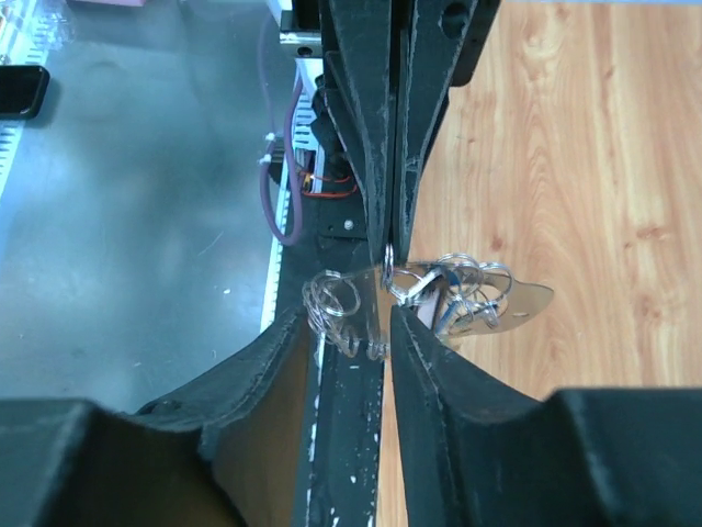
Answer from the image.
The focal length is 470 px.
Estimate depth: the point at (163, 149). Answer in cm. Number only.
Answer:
56.9
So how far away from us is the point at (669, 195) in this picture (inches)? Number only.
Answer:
20.5
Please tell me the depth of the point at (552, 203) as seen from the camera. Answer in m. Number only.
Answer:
0.526
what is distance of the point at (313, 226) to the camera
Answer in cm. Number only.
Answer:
52.8
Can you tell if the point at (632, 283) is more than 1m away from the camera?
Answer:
nope
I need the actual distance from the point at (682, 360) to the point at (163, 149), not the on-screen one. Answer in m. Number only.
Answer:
0.616
